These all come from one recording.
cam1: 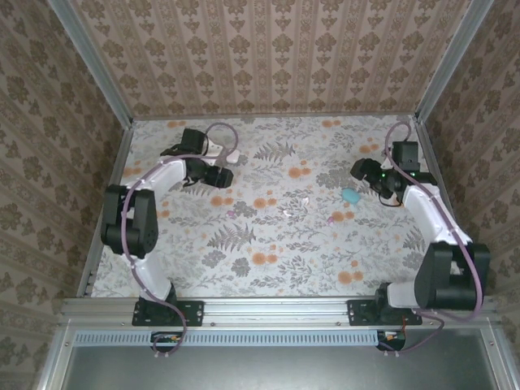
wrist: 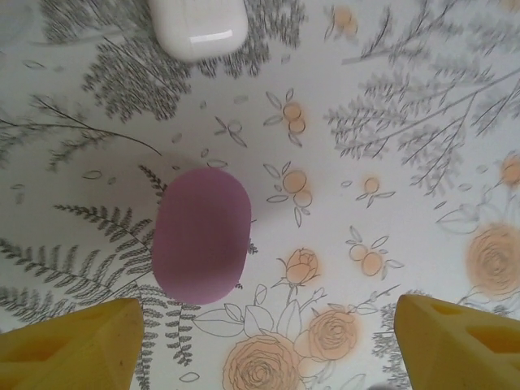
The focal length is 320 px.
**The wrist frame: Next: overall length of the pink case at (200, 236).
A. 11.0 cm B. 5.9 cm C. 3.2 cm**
B

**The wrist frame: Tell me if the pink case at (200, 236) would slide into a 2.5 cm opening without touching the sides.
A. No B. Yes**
A

